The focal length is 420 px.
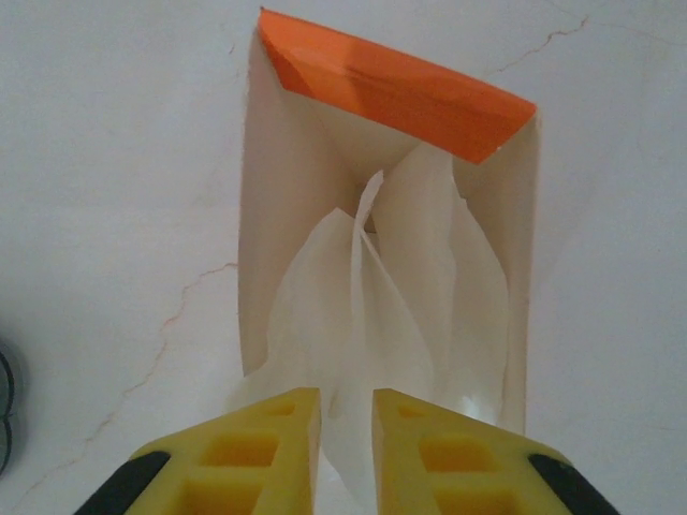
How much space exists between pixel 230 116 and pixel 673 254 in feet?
0.731

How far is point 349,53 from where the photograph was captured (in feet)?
0.238

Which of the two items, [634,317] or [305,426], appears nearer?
[305,426]

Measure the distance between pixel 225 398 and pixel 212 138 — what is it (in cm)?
12.4

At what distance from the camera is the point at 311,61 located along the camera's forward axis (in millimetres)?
75

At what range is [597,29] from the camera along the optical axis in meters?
0.203

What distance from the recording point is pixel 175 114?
204mm

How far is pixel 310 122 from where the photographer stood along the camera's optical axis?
0.105m

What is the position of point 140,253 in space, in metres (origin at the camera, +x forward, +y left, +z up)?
(0.202, 0.097, 0.002)

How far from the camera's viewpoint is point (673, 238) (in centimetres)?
20.0

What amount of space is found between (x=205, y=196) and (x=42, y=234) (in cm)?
8.2

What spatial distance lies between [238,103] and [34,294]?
0.135 m

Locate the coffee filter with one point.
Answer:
(360, 291)

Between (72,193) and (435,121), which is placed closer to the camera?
(435,121)

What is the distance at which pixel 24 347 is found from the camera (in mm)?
201

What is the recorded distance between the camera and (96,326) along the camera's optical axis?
0.201 m

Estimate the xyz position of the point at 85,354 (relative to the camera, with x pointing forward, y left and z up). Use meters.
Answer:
(0.201, 0.123, -0.047)
